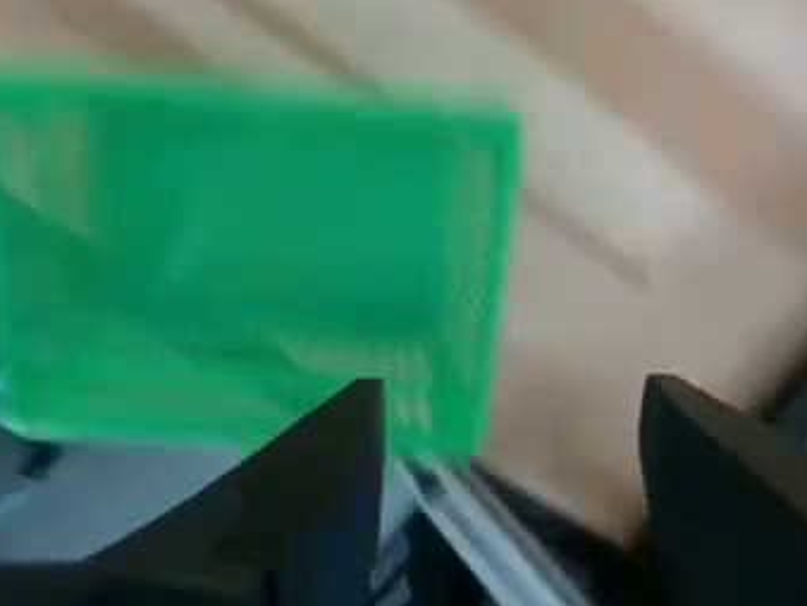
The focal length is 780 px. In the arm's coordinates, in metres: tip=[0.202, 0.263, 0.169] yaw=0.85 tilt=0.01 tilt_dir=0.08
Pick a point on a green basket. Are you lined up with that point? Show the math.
Green basket: at (237, 237)
Going straight down, the gripper lands at: (467, 152)
Offset right in the image ≈ -0.083 m
Offset up in the image ≈ -0.029 m
Image right, in the arm's axes = (cos(yaw), sin(yaw)) = (cos(0.85), sin(0.85)) = (0.660, 0.751)
Image up, in the arm's axes = (-sin(yaw), cos(yaw)) = (-0.751, 0.660)
Move = offset right × image right + offset up × image up = -0.083 × (0.660, 0.751) + (-0.029) × (-0.751, 0.660) = (-0.033, -0.081) m
Target = tip + move = (0.202, 0.263) + (-0.033, -0.081) = (0.169, 0.182) m
Distance to move = √((-0.033)² + (-0.081)²) = 0.087 m
Lined up (within 0.02 m)? 0.087 ≥ 0.02, so no
